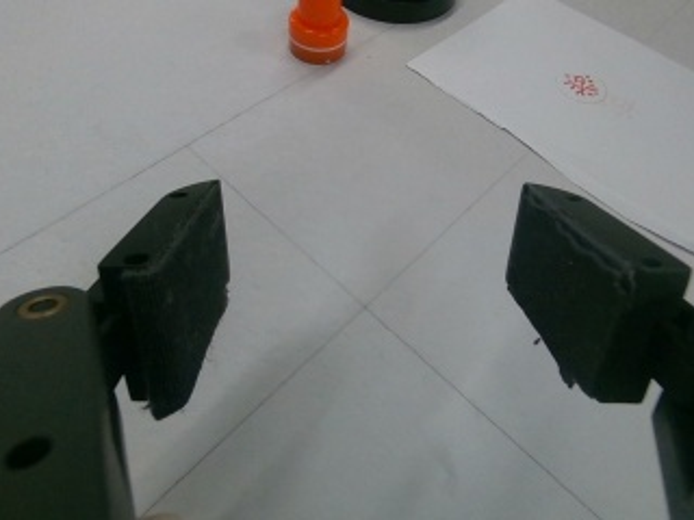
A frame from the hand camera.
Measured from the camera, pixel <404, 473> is 0.12m away.
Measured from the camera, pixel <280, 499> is 0.12m away.
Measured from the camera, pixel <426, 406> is 0.13m away.
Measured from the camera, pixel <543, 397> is 0.14m away.
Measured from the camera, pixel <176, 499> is 0.11m away.
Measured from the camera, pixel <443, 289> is 0.15m away.
